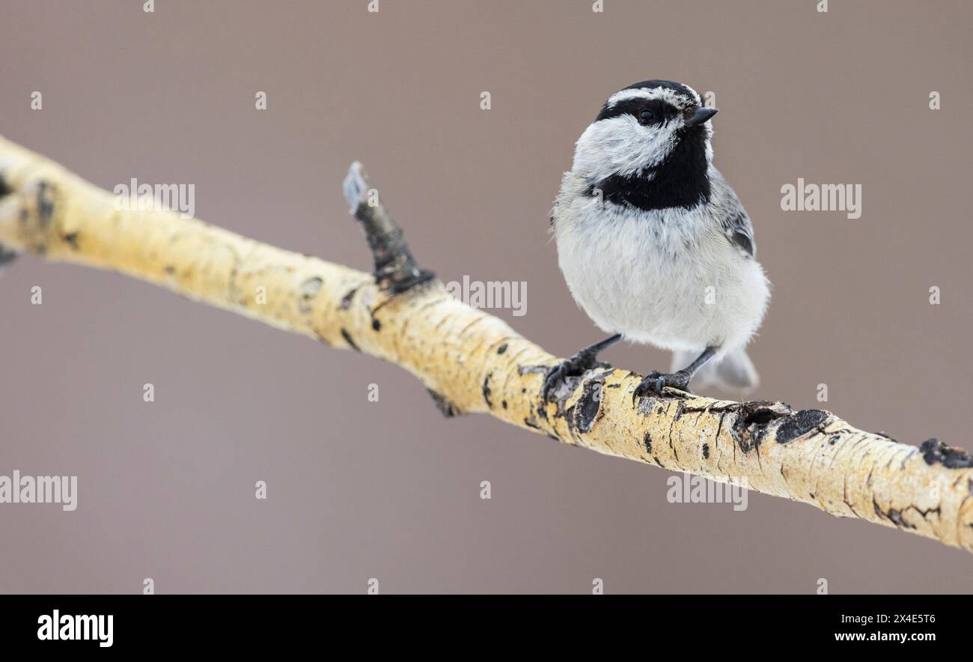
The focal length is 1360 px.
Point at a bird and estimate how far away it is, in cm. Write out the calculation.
Location: (659, 243)
Opposite edges: (629, 86), (688, 389)
Span in the image = sqrt((688 - 629)^2 + (389 - 86)^2) = 309 px
Physical span: about 8.2 cm
Depth = focal length * physical span / span in the image = 1360 * 8.2 / 309 = 36.1 cm
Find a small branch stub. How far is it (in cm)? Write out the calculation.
Location: (382, 234)
Opposite edges: (349, 168), (409, 288)
Span in the image = sqrt((409 - 349)^2 + (288 - 168)^2) = 134 px
Physical span: about 3.6 cm
Depth = focal length * physical span / span in the image = 1360 * 3.6 / 134 = 36.5 cm
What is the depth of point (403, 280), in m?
0.363
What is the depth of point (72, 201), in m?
0.404
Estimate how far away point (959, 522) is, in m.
0.249
